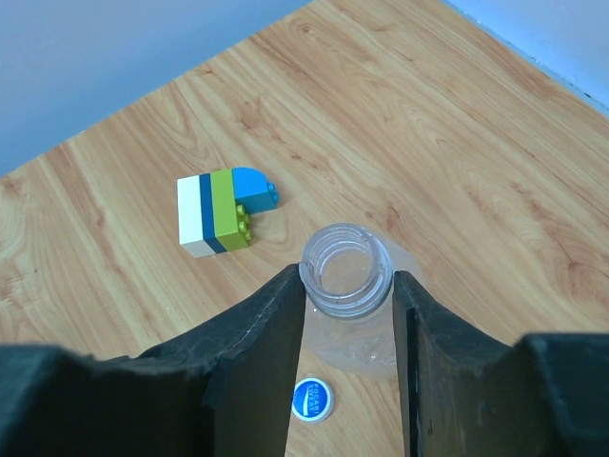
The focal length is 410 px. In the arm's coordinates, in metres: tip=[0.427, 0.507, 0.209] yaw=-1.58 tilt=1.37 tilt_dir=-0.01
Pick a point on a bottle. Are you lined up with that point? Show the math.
Bottle: pixel (352, 259)
Where the gripper would land if lowered vertically: (348, 276)
Error right in the image ≈ 0.002 m
Error up in the image ≈ 0.006 m
Image right, in the arm's axes = (cos(yaw), sin(yaw)) = (cos(-1.58), sin(-1.58)) = (-0.009, -1.000)
Image up, in the arm's axes = (-sin(yaw), cos(yaw)) = (1.000, -0.009)
Move = error right · image right + error up · image up = 0.002 · (-0.009, -1.000) + 0.006 · (1.000, -0.009) = (0.006, -0.002) m
Goal = tip + move = (0.427, 0.507) + (0.006, -0.002) = (0.433, 0.505) m
Length of the move = √(0.006² + (-0.002)²) = 0.006 m
Lined up (within 0.02 m)? 0.006 < 0.02, so yes
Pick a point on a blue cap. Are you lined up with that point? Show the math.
Blue cap: pixel (313, 399)
Where the gripper would land if lowered vertically: (348, 276)
Error right in the image ≈ -0.035 m
Error up in the image ≈ -0.026 m
Image right, in the arm's axes = (cos(yaw), sin(yaw)) = (cos(-1.58), sin(-1.58)) = (-0.009, -1.000)
Image up, in the arm's axes = (-sin(yaw), cos(yaw)) = (1.000, -0.009)
Move = error right · image right + error up · image up = -0.035 · (-0.009, -1.000) + (-0.026) · (1.000, -0.009) = (-0.026, 0.035) m
Goal = tip + move = (0.427, 0.507) + (-0.026, 0.035) = (0.401, 0.542) m
Length of the move = √((-0.026)² + 0.035²) = 0.044 m
Lined up (within 0.02 m)? 0.044 ≥ 0.02, so no
